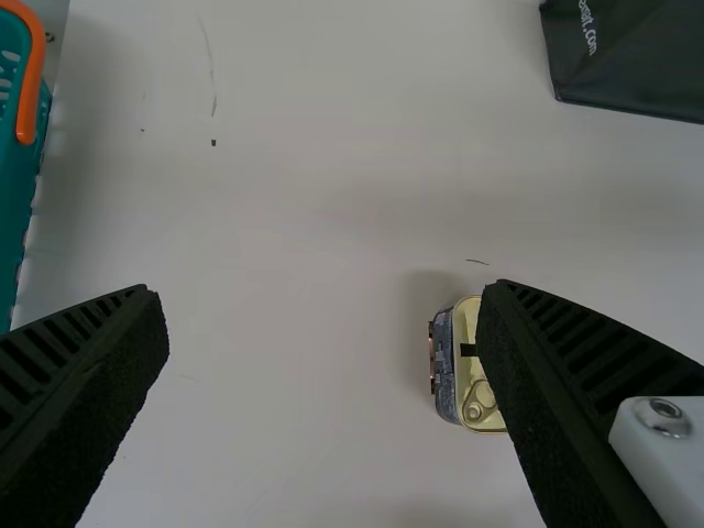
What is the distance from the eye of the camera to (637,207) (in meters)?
0.455

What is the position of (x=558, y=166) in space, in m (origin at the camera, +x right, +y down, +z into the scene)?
(0.215, -0.094, 0.445)

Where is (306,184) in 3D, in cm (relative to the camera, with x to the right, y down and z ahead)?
(-4.0, -6.4, 37.8)

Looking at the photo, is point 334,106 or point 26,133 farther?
point 334,106

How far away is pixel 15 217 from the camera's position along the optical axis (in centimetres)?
29.3

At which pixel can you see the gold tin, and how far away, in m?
(468, 369), 0.312 m

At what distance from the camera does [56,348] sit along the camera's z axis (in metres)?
0.087

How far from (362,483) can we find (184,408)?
0.144m

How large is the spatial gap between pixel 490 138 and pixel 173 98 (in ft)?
0.995

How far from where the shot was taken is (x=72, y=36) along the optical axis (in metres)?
0.365

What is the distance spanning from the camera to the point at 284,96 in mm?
395

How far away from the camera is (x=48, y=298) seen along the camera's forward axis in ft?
1.017

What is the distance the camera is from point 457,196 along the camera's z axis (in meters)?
0.409

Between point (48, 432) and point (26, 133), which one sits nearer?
point (48, 432)

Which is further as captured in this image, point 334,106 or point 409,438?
point 334,106

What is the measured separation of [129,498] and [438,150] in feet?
1.244

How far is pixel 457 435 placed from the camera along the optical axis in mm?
350

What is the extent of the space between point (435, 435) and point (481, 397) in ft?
0.204
